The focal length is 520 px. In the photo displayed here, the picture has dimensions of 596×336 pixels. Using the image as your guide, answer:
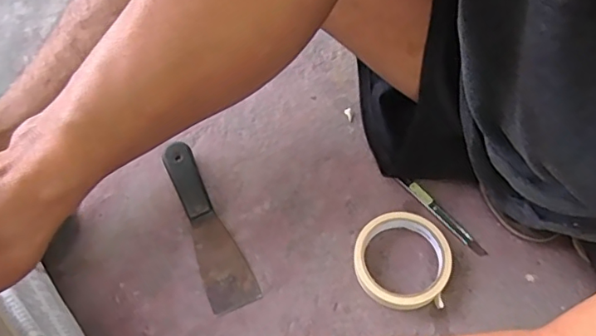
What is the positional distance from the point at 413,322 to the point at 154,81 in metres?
0.35

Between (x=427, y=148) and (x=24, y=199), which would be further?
(x=427, y=148)

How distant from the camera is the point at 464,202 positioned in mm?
557

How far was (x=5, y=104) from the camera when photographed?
488 mm

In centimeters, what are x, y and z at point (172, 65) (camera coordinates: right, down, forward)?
(-6.7, -5.5, 28.0)

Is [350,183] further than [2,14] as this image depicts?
No

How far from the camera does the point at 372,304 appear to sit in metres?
0.51

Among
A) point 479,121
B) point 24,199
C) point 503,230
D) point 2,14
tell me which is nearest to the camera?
point 24,199

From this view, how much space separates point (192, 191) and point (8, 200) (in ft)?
0.98

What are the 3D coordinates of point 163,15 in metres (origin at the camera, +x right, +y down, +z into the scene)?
(-0.072, -0.081, 0.279)

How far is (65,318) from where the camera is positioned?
1.389ft

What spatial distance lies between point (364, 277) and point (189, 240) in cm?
18.8

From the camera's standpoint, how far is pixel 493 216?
21.62 inches

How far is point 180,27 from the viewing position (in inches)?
10.92

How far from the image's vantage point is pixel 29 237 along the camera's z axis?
0.935ft

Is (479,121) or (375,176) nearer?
(479,121)

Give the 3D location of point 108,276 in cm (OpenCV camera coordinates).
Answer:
(-19.6, 11.2, 54.0)

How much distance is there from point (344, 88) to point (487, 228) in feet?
0.78

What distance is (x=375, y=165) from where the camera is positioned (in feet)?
1.92

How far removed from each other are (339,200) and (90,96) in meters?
0.34

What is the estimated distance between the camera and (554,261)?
1.704 ft

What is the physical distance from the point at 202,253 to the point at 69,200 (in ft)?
0.88

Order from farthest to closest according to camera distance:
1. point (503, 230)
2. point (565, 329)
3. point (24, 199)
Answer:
1. point (503, 230)
2. point (24, 199)
3. point (565, 329)
